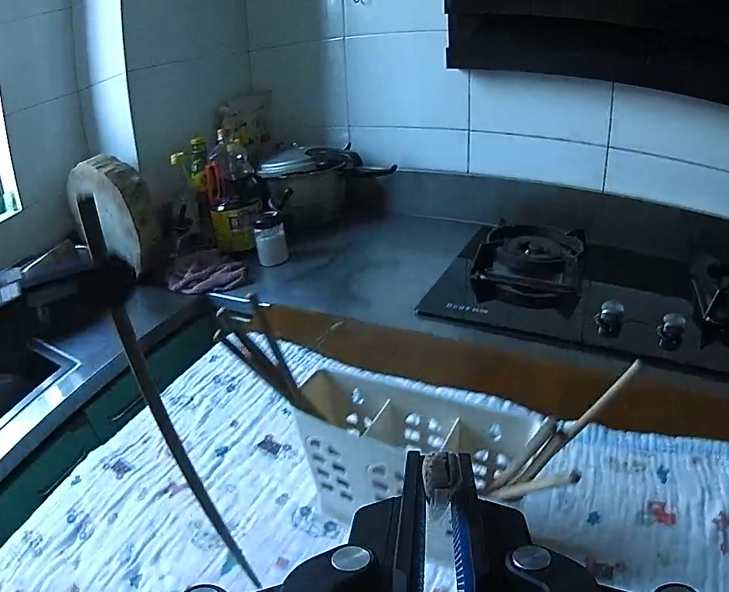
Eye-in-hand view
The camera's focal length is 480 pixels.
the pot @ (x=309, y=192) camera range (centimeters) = 112.1
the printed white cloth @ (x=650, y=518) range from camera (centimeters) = 36.9
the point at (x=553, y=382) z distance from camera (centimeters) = 58.5
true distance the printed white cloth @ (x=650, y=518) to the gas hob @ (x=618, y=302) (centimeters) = 48.3
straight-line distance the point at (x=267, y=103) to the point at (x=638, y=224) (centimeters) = 104.0
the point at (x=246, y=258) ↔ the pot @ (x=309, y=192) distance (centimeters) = 21.7
